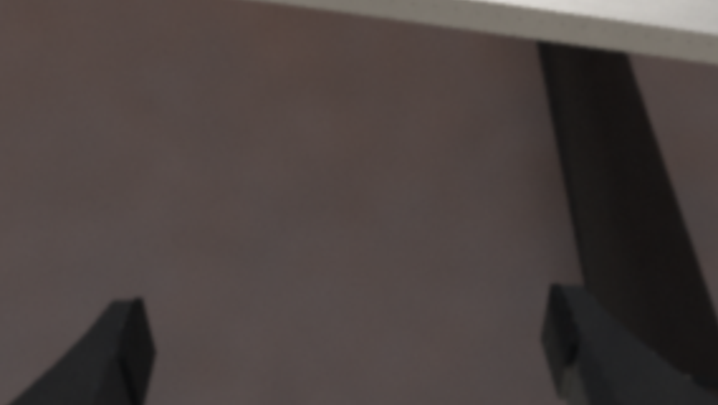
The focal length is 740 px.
For this photo, is point (x=279, y=186) or point (x=443, y=360) closer to the camera? Tell me briefly.
=> Point (x=443, y=360).
For this photo, is point (x=271, y=403) or point (x=504, y=284) closer to the camera? Tell me briefly.
=> Point (x=271, y=403).
For this photo, is point (x=158, y=380) or point (x=544, y=201) closer to the camera? Tell me briefly.
=> Point (x=158, y=380).
Is it more than 900 mm from the camera to point (x=484, y=342)? (Y/N)
=> N
Now find how far point (x=271, y=403) is from point (x=158, y=380). Tell me briefly.
=> Somewhere around 81 mm.
Point (x=504, y=284) from point (x=279, y=186), distance? Answer in a sentence.
=> They're about 210 mm apart.
